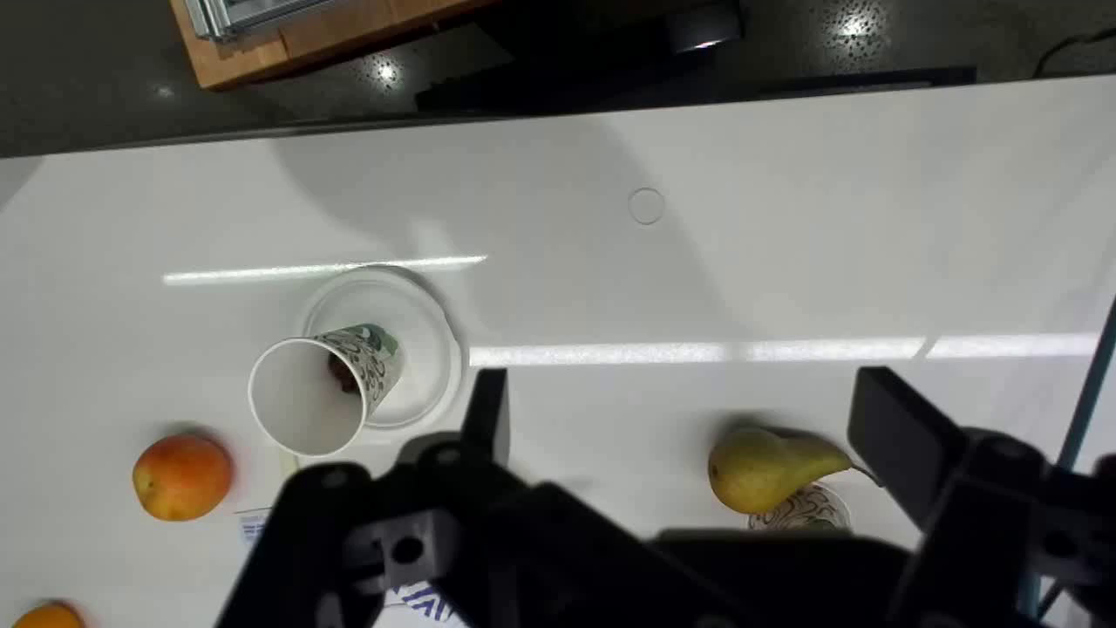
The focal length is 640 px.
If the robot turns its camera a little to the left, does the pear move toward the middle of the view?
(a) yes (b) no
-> b
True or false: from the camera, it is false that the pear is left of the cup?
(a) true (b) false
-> a
